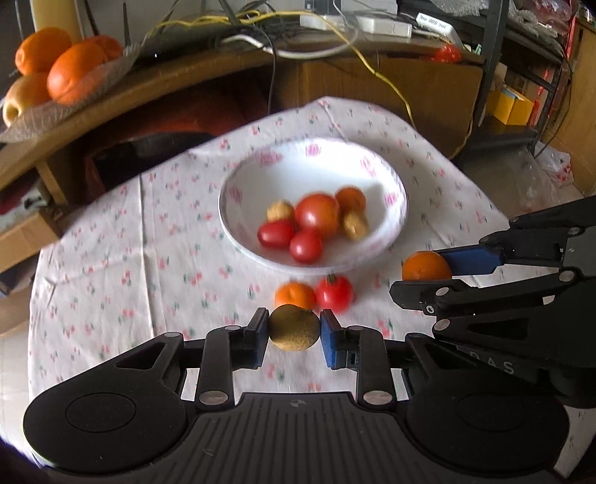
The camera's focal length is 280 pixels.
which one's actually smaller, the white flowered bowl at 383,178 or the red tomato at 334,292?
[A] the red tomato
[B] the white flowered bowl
A
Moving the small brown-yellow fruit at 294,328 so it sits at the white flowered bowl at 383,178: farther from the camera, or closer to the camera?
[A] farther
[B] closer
A
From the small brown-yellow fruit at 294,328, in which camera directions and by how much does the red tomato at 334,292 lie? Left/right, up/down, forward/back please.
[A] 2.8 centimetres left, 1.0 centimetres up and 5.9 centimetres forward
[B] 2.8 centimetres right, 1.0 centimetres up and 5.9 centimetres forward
B
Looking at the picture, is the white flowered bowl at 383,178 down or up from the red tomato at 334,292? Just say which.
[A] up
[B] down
A
